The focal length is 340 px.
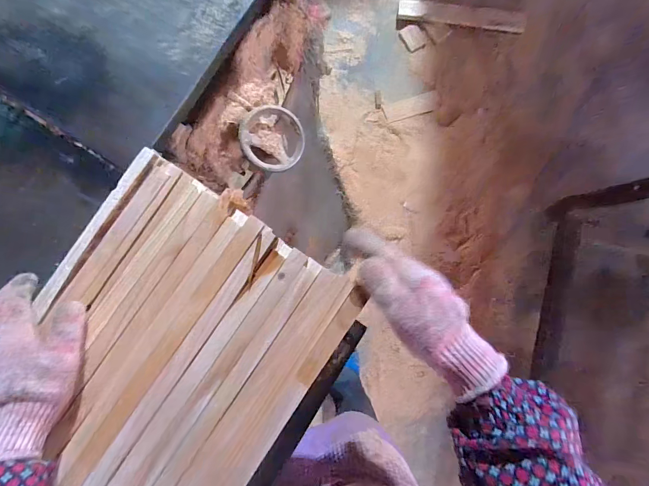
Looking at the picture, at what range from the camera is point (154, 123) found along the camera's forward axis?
1.450ft

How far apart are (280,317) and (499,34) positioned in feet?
4.272

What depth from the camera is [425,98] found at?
3.909 ft

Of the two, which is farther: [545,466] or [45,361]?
[45,361]

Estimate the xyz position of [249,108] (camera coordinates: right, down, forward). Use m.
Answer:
(-0.111, -0.199, 0.497)

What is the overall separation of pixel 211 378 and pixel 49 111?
40.7 cm

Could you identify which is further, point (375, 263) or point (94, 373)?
point (94, 373)

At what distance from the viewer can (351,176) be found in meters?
1.154

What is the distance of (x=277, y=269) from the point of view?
1.147 ft

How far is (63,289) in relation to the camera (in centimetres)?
34.6

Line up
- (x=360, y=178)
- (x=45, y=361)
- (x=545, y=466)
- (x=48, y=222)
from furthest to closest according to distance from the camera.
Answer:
(x=360, y=178) → (x=48, y=222) → (x=45, y=361) → (x=545, y=466)

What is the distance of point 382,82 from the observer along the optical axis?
119.2 cm

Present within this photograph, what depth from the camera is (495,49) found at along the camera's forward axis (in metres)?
1.156

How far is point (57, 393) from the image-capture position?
310 millimetres

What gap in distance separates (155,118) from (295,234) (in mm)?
587

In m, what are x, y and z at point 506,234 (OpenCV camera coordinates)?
(0.631, -0.029, 1.161)

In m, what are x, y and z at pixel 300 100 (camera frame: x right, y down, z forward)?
(-0.046, -0.278, 0.654)

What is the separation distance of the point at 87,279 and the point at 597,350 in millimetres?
1462

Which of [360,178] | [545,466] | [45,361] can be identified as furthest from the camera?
[360,178]

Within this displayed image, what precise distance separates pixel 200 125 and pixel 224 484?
1.455 ft

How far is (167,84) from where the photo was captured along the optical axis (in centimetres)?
44.1

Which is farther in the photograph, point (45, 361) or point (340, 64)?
point (340, 64)

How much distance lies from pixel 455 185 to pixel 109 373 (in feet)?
3.703
